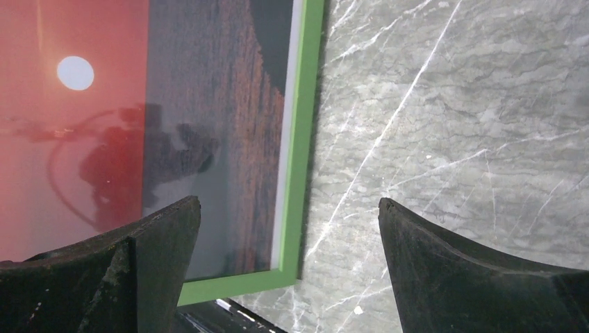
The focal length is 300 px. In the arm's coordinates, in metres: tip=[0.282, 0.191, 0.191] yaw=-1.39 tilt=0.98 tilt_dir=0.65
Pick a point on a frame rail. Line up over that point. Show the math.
Frame rail: at (300, 139)
Where the gripper would land: (395, 178)
Gap right in the picture ≈ -0.099 m
Gap up in the picture ≈ 0.041 m
Picture right, in the arm's axes = (cos(yaw), sin(yaw)) = (cos(-1.39), sin(-1.39)) = (0.180, -0.984)
Picture up, in the arm's axes = (-sin(yaw), cos(yaw)) = (0.984, 0.180)
Move = gap right × picture right + gap up × picture up = -0.099 × (0.180, -0.984) + 0.041 × (0.984, 0.180) = (0.023, 0.105) m
New position = tip + move = (0.282, 0.191) + (0.023, 0.105) = (0.305, 0.296) m
Length of the move = √(0.023² + 0.105²) = 0.107 m
Lined up to begin with (within 0.02 m)? 0.107 ≥ 0.02, so no
